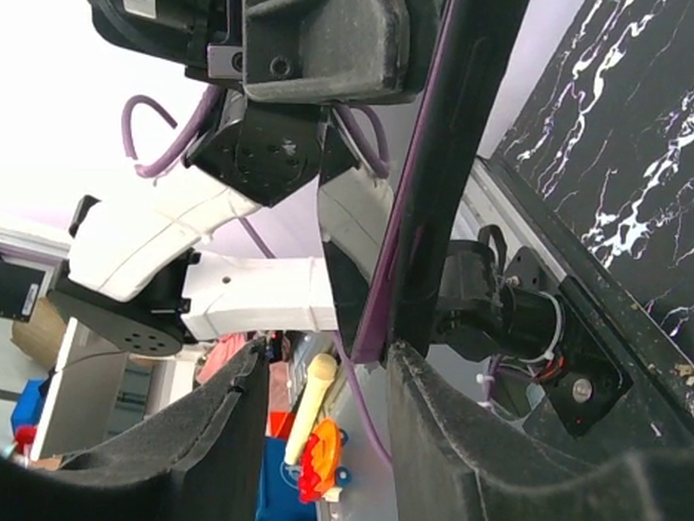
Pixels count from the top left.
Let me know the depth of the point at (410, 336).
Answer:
Roughly 14.3 cm.
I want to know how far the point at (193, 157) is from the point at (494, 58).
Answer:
roughly 24.8 cm
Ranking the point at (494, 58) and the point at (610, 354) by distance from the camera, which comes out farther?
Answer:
Probably the point at (610, 354).
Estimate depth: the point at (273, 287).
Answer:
Around 47.0 cm.
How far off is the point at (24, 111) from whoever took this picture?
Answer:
It's 65.2 cm away.
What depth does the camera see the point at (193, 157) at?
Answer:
Depth: 31.6 cm.
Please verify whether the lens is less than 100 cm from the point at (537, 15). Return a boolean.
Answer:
true
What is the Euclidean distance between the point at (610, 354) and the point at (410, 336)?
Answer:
Roughly 37.5 cm.
